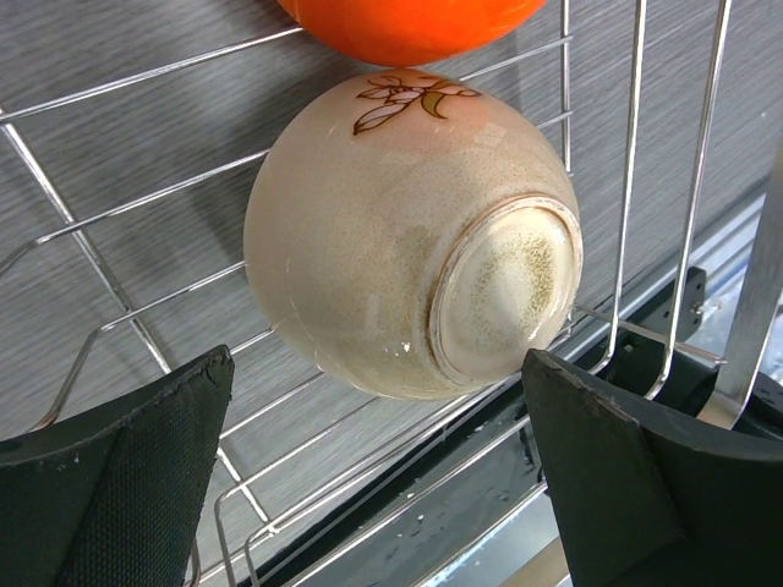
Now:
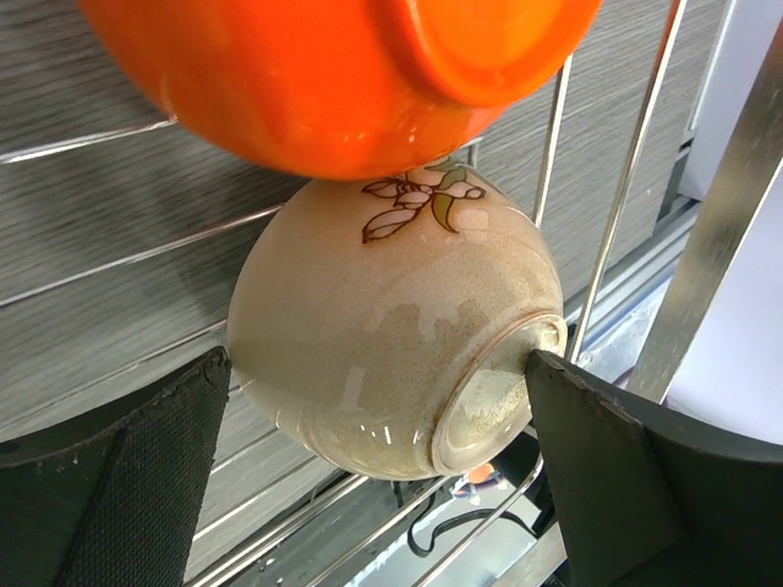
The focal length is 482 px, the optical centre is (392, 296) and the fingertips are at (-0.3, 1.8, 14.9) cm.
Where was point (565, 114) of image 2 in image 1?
[652, 39]
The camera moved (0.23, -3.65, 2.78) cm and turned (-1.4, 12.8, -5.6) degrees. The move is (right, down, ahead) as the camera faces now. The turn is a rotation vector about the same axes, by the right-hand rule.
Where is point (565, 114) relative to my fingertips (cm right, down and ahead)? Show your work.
Match in image 1: (652, 39)
Lens distortion: small
Without the rotation = (652, 39) rotated by (1.4, -12.8, 5.6) degrees = (550, 68)
Parallax in y = 68 - 114 = -46 px
Pixels from centre = 68 - 296 = -228 px
Depth = (focal length * move down - pixels from centre * move ahead) / parallax = (482 * (-3.65) - (-228) * 2.78) / (-46) = (-1759.3 - (-633.84)) / (-46) = -1125.46 / (-46) = 24.5 cm
Right of the camera = (x - centre x) * depth / focal length = (565 - 392) * 24.5 / 482 = 8.8 cm
Down from the camera = (y - centre y) * depth / focal length = (114 - 296) * 24.5 / 482 = -9.3 cm
Offset = (right, down, depth) - fingertips = (8.8, -9.3, 24.5) - (-0.3, 1.8, 14.9) = (9.1, -11.1, 9.6) cm
Between the fingers? no
